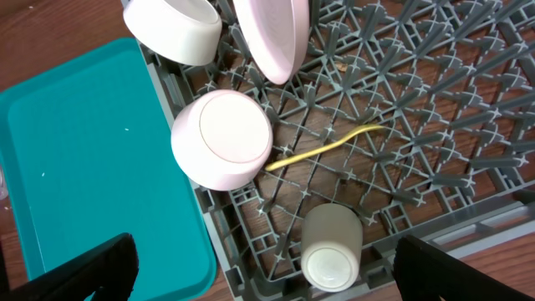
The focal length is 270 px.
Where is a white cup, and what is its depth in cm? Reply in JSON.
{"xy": [175, 25], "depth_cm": 29.9}
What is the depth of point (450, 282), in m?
0.068
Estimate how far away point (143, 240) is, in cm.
41.4
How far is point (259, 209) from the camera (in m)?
0.303
